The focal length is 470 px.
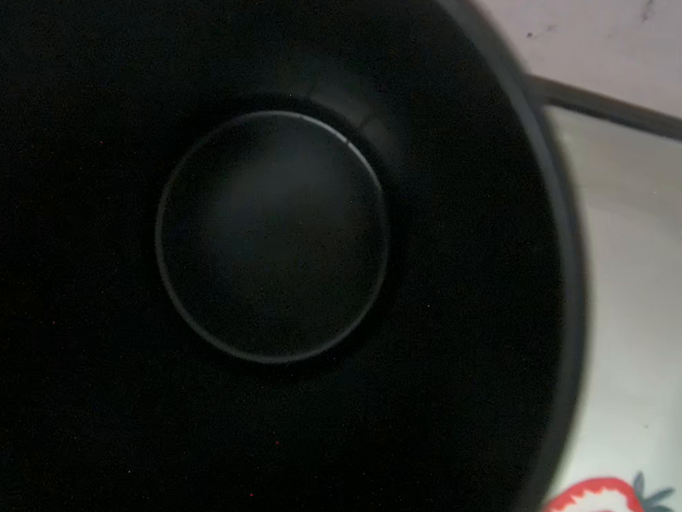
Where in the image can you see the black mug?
(208,240)

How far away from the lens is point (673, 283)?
148 millimetres

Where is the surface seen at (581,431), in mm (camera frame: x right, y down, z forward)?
(68, 47, 152)

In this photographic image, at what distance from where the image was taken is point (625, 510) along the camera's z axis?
0.511ft

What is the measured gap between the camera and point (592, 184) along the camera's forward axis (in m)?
0.142

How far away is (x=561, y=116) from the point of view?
13.2 cm

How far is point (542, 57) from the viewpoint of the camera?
0.475 ft

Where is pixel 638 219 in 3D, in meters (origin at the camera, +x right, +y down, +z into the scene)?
(0.080, -0.010, 0.145)

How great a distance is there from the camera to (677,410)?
0.152 metres

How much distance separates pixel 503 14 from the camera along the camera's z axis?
0.469ft

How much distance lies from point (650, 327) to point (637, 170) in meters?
0.042

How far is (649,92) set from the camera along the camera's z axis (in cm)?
14.8
